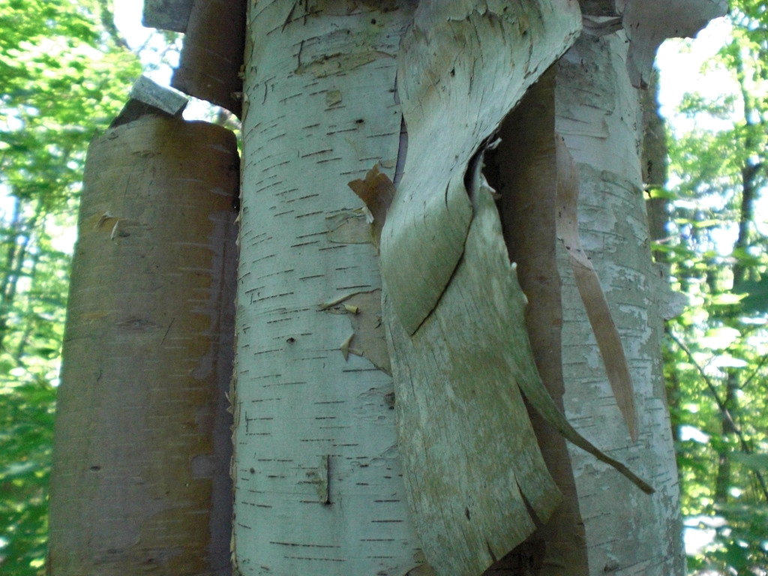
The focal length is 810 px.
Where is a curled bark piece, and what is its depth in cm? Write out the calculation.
Pixel: (591, 287)
Edges: (554, 137), (635, 439)
Size in the image = √((635 - 554)² + (439 - 137)²) = 313 px
True size ≈ 21.0 cm
Depth = focal length · true size / size in the image = 810 · 21.0 / 313 = 54.3 cm
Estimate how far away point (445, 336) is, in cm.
50.8
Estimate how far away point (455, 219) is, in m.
0.48
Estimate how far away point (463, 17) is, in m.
0.58
